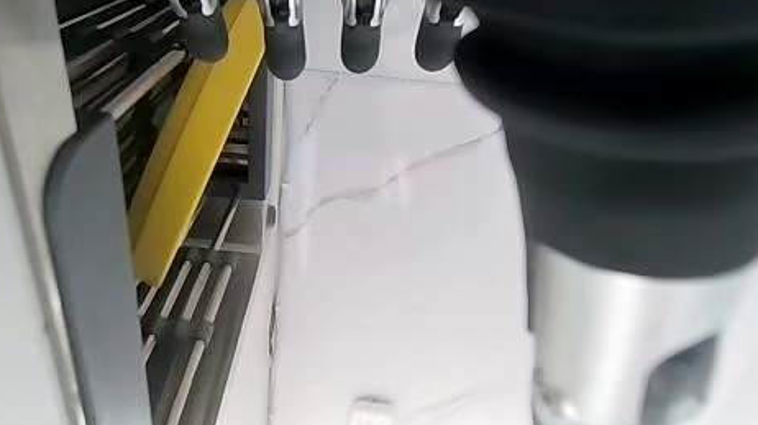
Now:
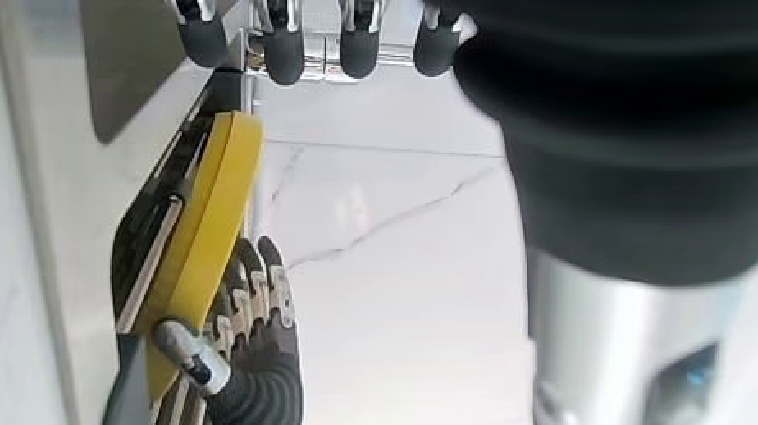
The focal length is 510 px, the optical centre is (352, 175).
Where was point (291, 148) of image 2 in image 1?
[326, 77]
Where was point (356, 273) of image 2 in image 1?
[388, 214]
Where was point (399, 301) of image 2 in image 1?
[431, 247]
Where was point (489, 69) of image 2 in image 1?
on the gripper
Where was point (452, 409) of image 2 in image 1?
[480, 364]
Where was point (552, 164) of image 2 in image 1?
on the gripper
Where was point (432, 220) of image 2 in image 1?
[469, 163]
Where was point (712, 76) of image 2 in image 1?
on the gripper
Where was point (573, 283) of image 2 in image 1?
on the gripper
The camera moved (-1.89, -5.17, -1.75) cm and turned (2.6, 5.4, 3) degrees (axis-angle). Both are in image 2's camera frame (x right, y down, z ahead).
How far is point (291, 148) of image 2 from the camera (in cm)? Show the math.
Match in image 1: (326, 77)
Lens distortion: small
Corrected for the turn = (326, 77) rotated by (-2.6, -5.4, -3) degrees = (273, 103)
Parallax in y = 103 - 148 = -45 px
Pixels from centre = 103 - 175 = -72 px
Depth = (focal length × move down - pixels from centre × move ahead) / parallax = (510 × (-5.17) - (-72) × (-1.75)) / (-45) = (-2636.7 - 126) / (-45) = -2762.7 / (-45) = 61.4 cm
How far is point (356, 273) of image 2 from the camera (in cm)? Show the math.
Match in image 1: (388, 214)
Lens distortion: small
Corrected for the turn = (388, 214) rotated by (-2.6, -5.4, -3) degrees = (343, 237)
Parallax in y = 237 - 273 = -36 px
Pixels from centre = 237 - 175 = 62 px
Depth = (focal length × move down - pixels from centre × move ahead) / parallax = (510 × (-5.17) - 62 × (-1.75)) / (-36) = (-2636.7 - (-108.5)) / (-36) = -2528.2 / (-36) = 70.2 cm
